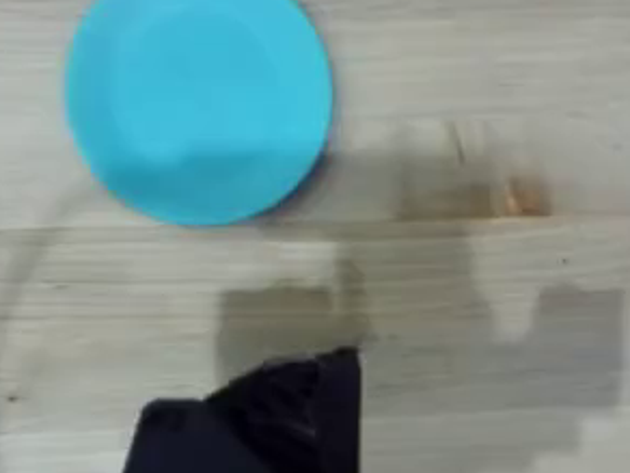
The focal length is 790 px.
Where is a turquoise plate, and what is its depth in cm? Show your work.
Position in the image: (197, 91)
Edges: (65, 90), (333, 90)
Apparent size = 333 - 65 = 268 px
Real size ≈ 11.6 cm
Distance = focal length · real size / apparent size = 790 · 11.6 / 268 = 34.2 cm
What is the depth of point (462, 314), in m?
0.370
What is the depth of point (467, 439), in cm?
37.5
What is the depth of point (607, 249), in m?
0.373
